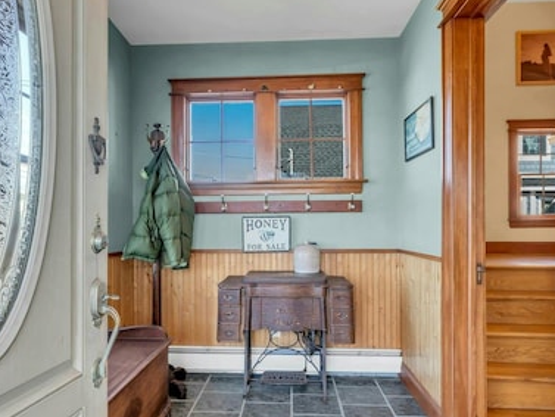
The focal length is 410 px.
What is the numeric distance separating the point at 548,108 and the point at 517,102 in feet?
0.90

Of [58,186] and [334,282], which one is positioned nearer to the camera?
[58,186]

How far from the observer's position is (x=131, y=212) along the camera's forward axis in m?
3.36

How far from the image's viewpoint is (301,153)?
134 inches

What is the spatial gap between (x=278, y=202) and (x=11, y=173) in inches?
106

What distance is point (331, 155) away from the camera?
3.42 metres

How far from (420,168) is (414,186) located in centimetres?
17

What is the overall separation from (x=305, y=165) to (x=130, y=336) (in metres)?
1.87

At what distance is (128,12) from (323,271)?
2390 mm

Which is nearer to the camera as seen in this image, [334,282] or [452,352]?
[452,352]

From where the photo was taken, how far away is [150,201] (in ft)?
10.1

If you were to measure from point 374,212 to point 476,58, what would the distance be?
1.40 metres

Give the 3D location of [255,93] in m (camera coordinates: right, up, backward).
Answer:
(-0.19, 0.94, -3.41)

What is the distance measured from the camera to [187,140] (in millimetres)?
3449

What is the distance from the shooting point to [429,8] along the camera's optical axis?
269 centimetres

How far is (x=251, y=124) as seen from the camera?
3.43 m

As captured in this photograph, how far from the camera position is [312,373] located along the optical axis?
3203 millimetres

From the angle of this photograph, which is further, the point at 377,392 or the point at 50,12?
the point at 377,392

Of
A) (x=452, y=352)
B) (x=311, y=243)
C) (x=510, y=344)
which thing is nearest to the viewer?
(x=452, y=352)

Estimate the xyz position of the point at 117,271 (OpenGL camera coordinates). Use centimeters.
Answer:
(-124, -49, -307)

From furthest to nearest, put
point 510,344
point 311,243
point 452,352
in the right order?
point 311,243 > point 510,344 > point 452,352

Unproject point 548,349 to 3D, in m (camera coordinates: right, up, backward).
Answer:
(1.73, -0.91, -2.63)

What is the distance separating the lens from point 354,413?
2.54 metres
